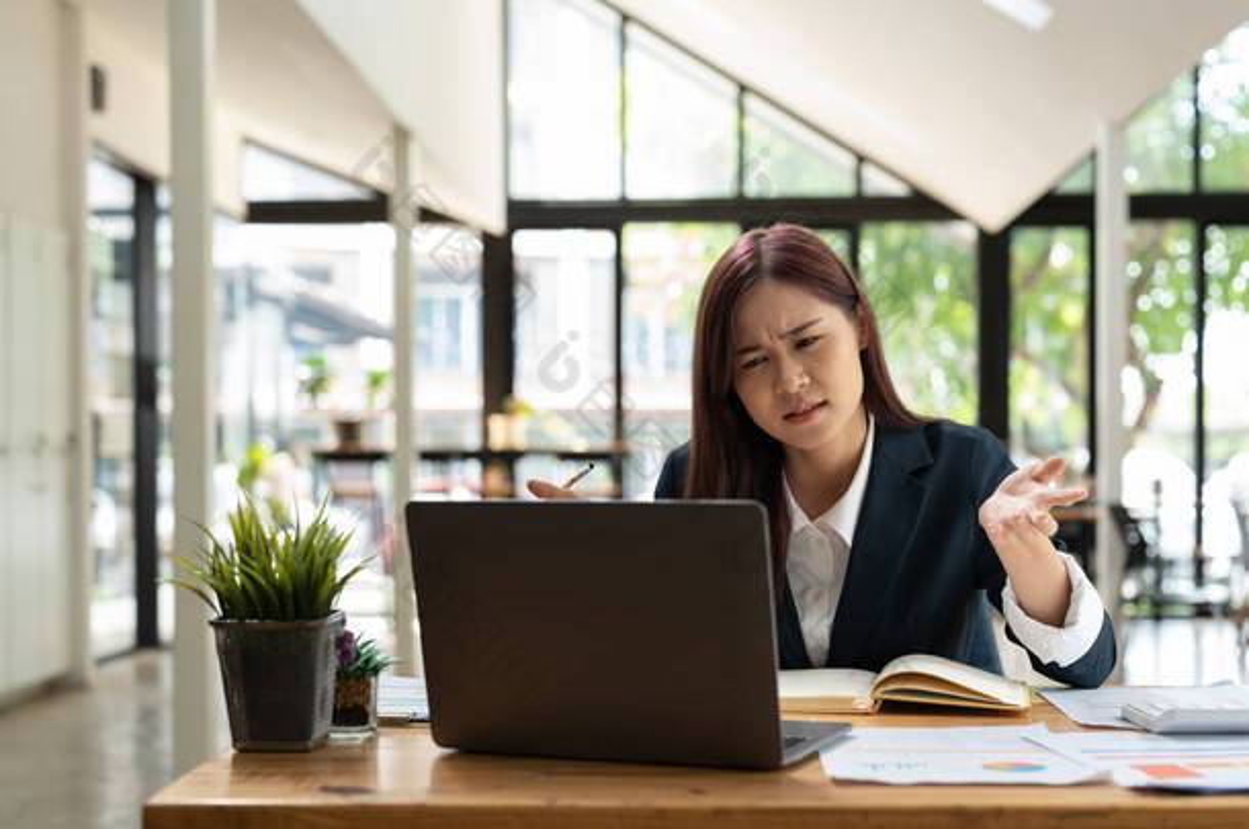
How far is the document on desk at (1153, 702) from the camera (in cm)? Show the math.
Edge pixels: (1052, 705), (1248, 701)
Physical size ≈ 22.2 cm
Size in the image = √((1248 − 1052)² + (705 − 701)²) = 196 px
Focal length ≈ 1440 px
Depth = focal length × physical size ÷ size in the image = 1440 × 22.2 ÷ 196 = 163.1 cm
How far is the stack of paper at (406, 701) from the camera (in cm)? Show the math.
Edge pixels: (376, 698), (426, 698)
Physical size ≈ 5.9 cm
Size in the image = 426 − 376 = 50 px
Depth = focal length × physical size ÷ size in the image = 1440 × 5.9 ÷ 50 = 169.9 cm
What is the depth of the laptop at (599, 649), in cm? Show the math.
Edge pixels: (428, 721), (846, 726)
Physical size ≈ 37.6 cm
Size in the image = √((846 − 428)² + (726 − 721)²) = 418 px
Depth = focal length × physical size ÷ size in the image = 1440 × 37.6 ÷ 418 = 129.5 cm
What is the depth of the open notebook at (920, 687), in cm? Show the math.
Edge pixels: (777, 687), (1024, 684)
Physical size ≈ 26.9 cm
Size in the image = √((1024 − 777)² + (687 − 684)²) = 247 px
Depth = focal length × physical size ÷ size in the image = 1440 × 26.9 ÷ 247 = 156.8 cm
